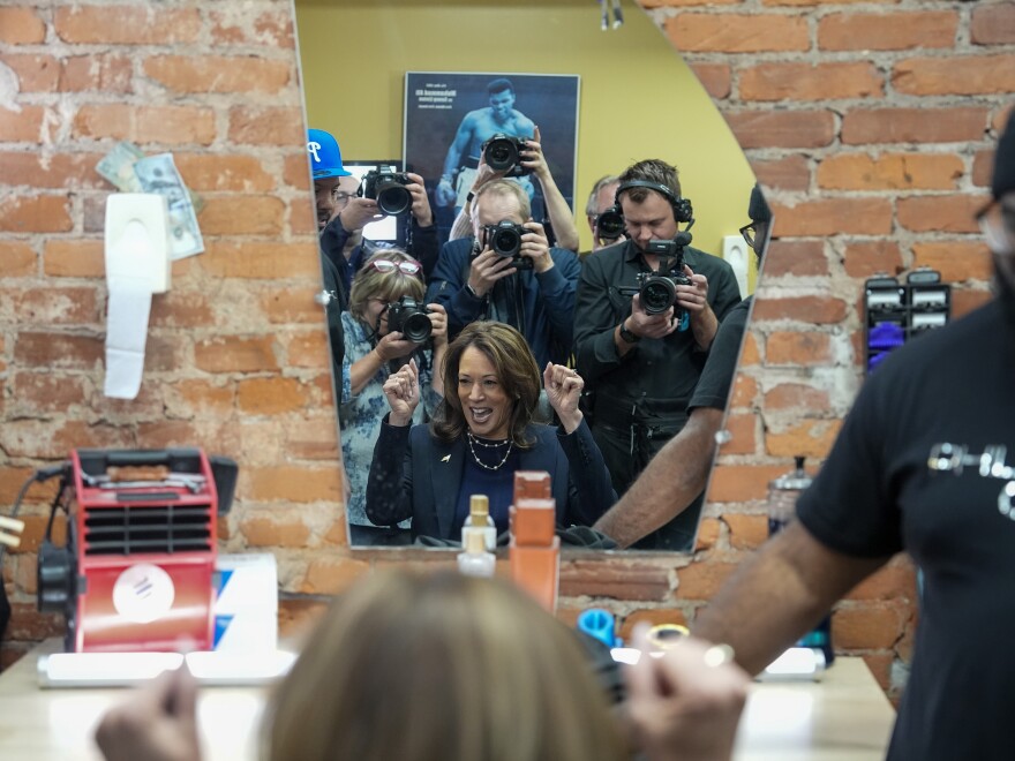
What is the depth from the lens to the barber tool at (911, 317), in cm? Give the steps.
Edges: (870, 277), (870, 372)
Physical size across the line of sight ≈ 18.2 cm
Size in pixels = 372 - 277 = 95 px
Focal length ≈ 1330 px
Depth = focal length * physical size / size in pixels = 1330 * 18.2 / 95 = 254.8 cm
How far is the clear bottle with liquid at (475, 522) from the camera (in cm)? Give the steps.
Edges: (487, 496), (487, 550)
Physical size across the line of sight ≈ 10.3 cm
Size in pixels = 550 - 496 = 54 px
Depth = focal length * physical size / size in pixels = 1330 * 10.3 / 54 = 253.7 cm
